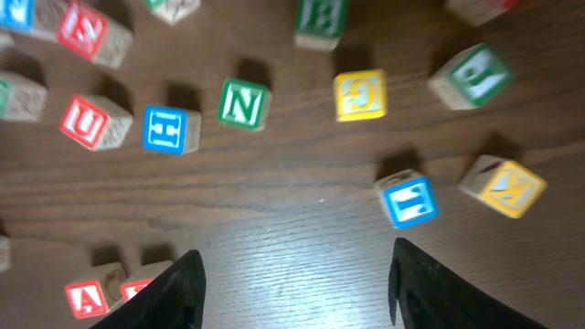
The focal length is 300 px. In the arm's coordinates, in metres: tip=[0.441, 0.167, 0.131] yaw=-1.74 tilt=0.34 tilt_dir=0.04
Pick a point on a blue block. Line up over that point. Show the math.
Blue block: pixel (409, 197)
Spot straight below the gripper: (303, 189)
Gap right in the picture ≈ 0.073 m
Gap up in the picture ≈ 0.001 m
Picture right, in the arm's axes = (cos(yaw), sin(yaw)) = (cos(-1.74), sin(-1.74)) = (-0.168, -0.986)
Picture up, in the arm's axes = (-sin(yaw), cos(yaw)) = (0.986, -0.168)
Move = gap right · picture right + gap up · picture up = 0.073 · (-0.168, -0.986) + 0.001 · (0.986, -0.168) = (-0.011, -0.072) m
Target = tip + move = (0.441, 0.167) + (-0.011, -0.072) = (0.430, 0.095) m
Length of the move = √((-0.011)² + (-0.072)²) = 0.073 m
Lined up already (within 0.02 m)? 0.073 ≥ 0.02, so no
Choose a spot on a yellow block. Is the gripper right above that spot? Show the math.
Yellow block: pixel (515, 187)
Spot straight below the gripper: (303, 189)
Gap right in the picture ≈ 0.140 m
Gap up in the picture ≈ 0.010 m
Picture right, in the arm's axes = (cos(yaw), sin(yaw)) = (cos(-1.74), sin(-1.74)) = (-0.168, -0.986)
Picture up, in the arm's axes = (-sin(yaw), cos(yaw)) = (0.986, -0.168)
Move = gap right · picture right + gap up · picture up = 0.140 · (-0.168, -0.986) + 0.010 · (0.986, -0.168) = (-0.014, -0.140) m
Target = tip + move = (0.441, 0.167) + (-0.014, -0.140) = (0.427, 0.027) m
Length of the move = √((-0.014)² + (-0.140)²) = 0.141 m
Lined up (within 0.02 m)? 0.141 ≥ 0.02, so no
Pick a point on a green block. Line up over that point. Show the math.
Green block: pixel (247, 97)
Spot straight below the gripper: (303, 189)
Gap right in the picture ≈ -0.037 m
Gap up in the picture ≈ 0.068 m
Picture right, in the arm's axes = (cos(yaw), sin(yaw)) = (cos(-1.74), sin(-1.74)) = (-0.168, -0.986)
Picture up, in the arm's axes = (-sin(yaw), cos(yaw)) = (0.986, -0.168)
Move = gap right · picture right + gap up · picture up = -0.037 · (-0.168, -0.986) + 0.068 · (0.986, -0.168) = (0.073, 0.025) m
Target = tip + move = (0.441, 0.167) + (0.073, 0.025) = (0.514, 0.192) m
Length of the move = √(0.073² + 0.025²) = 0.077 m
Lined up already (within 0.02 m)? 0.077 ≥ 0.02, so no
